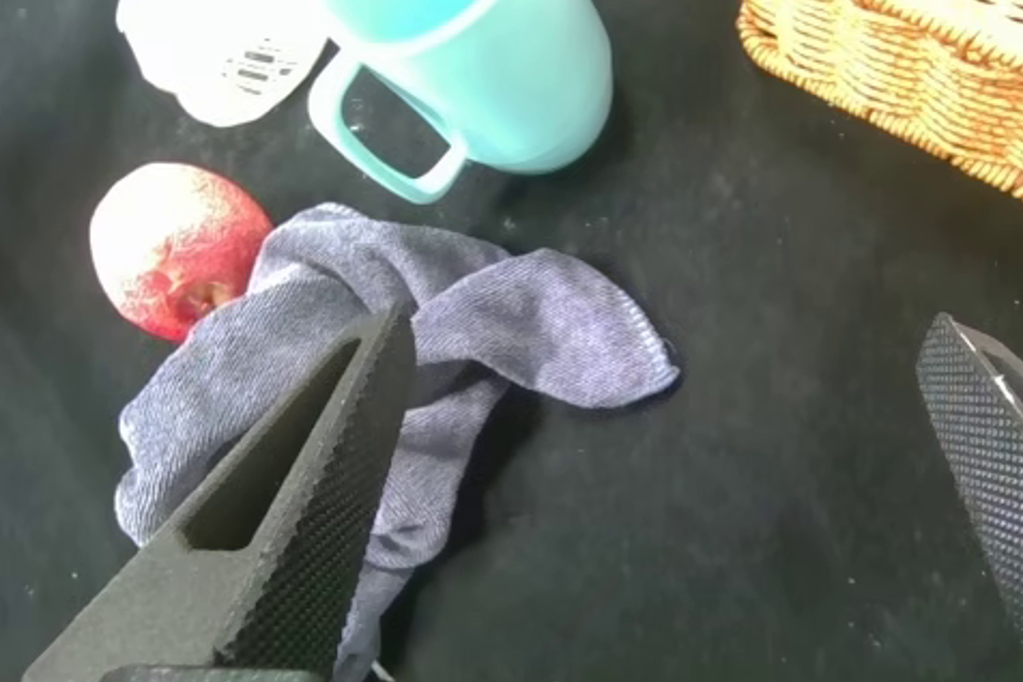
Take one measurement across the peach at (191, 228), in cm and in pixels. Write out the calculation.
True span: about 6.6 cm
Endpoints: (107, 294), (241, 190)
Apparent span = sqrt((241 - 107)^2 + (294 - 190)^2) = 170 px
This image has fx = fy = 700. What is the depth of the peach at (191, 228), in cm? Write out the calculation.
Distance from the camera = focal length * true span / apparent span = 700 * 6.6 / 170 = 27.2 cm
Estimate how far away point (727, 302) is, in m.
0.253
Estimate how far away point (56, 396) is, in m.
0.343
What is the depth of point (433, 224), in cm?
29.9
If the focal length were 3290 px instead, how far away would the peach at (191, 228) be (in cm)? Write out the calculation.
Distance from the camera = focal length * true span / apparent span = 3290 * 6.6 / 170 = 127.7 cm
